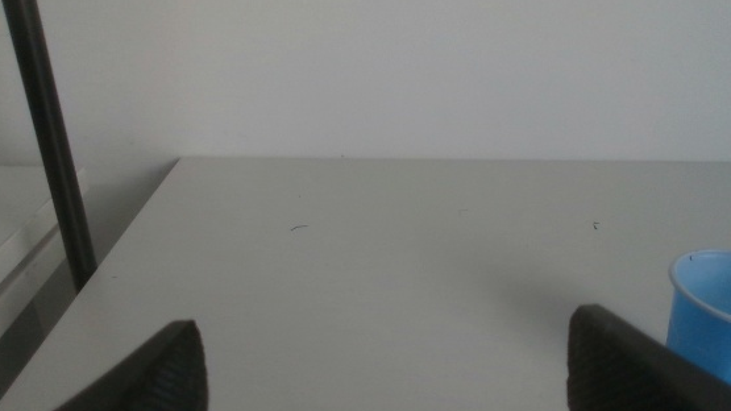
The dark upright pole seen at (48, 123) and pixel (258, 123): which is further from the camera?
My answer is pixel (258, 123).
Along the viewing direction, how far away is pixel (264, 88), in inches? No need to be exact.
Looks like 24 inches.
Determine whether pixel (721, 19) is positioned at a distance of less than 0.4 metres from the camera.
No
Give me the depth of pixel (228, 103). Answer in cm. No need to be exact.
Maybe 62 centimetres.
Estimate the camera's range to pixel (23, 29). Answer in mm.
Estimated at 383 millimetres.
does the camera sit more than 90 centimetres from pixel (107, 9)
No
